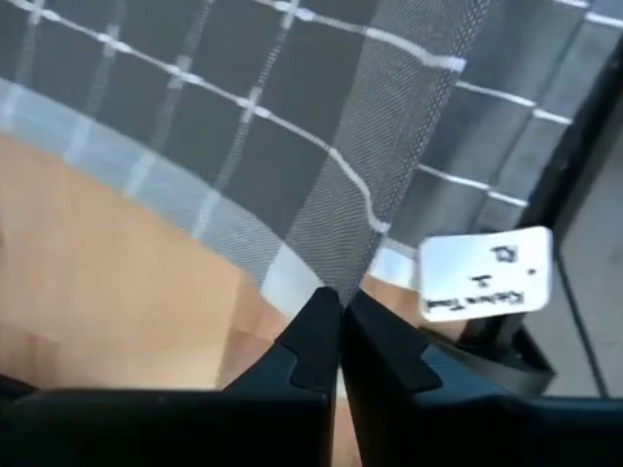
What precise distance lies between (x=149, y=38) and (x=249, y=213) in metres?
0.08

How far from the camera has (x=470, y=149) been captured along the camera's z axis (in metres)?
0.15

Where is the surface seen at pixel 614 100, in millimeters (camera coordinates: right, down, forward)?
(99, -44, 143)

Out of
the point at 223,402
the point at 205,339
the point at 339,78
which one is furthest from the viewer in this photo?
the point at 205,339

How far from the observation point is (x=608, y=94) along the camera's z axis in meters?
0.14

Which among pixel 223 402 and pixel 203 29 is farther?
pixel 203 29

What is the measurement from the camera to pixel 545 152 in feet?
0.50

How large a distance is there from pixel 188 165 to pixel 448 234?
0.358 feet

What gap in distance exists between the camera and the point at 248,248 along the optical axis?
0.591 feet

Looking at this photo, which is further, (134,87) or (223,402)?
(134,87)

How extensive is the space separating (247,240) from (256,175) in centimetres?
2.8

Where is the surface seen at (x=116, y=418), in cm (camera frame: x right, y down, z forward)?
(-1.6, 1.6, 3.4)

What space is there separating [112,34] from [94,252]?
97 mm

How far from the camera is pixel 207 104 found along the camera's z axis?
16.8cm

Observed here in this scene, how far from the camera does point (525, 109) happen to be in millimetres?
148

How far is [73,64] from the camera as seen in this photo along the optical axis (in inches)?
6.71

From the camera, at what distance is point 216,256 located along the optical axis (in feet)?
0.61

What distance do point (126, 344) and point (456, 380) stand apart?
0.19m

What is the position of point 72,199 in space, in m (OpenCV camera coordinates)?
(-0.112, -0.016, 0.189)

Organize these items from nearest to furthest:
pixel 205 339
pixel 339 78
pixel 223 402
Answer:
pixel 223 402, pixel 339 78, pixel 205 339

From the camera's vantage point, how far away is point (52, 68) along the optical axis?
0.17 metres

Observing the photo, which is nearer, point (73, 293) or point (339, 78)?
point (339, 78)

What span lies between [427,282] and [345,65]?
0.283 ft
